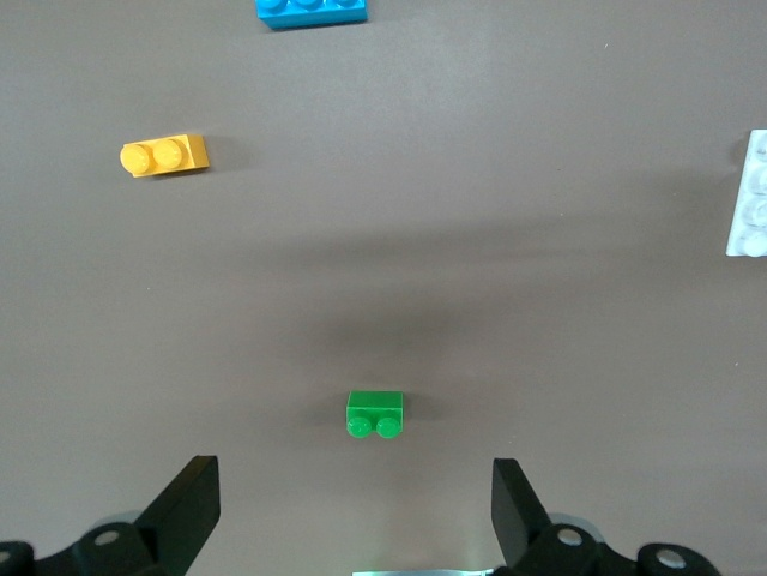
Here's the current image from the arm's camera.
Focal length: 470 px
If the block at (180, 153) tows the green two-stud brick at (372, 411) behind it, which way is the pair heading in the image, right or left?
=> left
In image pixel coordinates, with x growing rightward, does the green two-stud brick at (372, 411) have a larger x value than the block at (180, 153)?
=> yes
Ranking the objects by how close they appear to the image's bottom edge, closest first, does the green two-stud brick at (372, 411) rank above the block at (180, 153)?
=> yes
